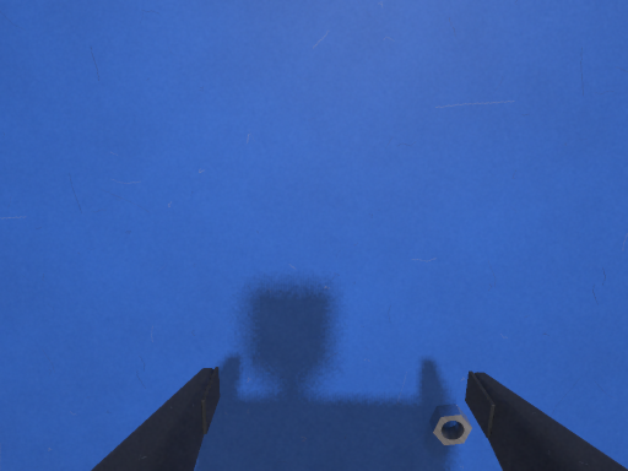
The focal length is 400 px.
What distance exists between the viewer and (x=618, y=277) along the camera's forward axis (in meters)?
0.141

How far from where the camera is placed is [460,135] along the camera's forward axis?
13.2 cm

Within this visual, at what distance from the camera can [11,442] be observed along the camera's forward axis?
0.561 ft

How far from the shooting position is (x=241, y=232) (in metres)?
0.144

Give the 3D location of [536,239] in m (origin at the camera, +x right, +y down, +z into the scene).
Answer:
(0.078, 0.002, 0.139)

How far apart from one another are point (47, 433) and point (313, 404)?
0.379ft

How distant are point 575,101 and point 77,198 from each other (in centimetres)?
17.4

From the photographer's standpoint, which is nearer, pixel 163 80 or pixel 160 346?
pixel 163 80

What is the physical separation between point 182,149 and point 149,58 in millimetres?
31

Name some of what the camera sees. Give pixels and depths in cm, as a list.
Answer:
- nut (454, 431): 15.6 cm

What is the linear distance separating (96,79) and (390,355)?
144mm

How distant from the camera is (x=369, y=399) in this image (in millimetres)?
157

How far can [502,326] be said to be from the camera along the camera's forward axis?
14.8 centimetres

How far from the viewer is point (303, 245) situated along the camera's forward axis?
0.144 metres

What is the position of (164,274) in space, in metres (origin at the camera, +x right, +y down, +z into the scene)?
(-0.056, 0.015, 0.149)

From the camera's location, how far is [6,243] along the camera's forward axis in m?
0.149

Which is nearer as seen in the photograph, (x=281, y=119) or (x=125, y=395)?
(x=281, y=119)
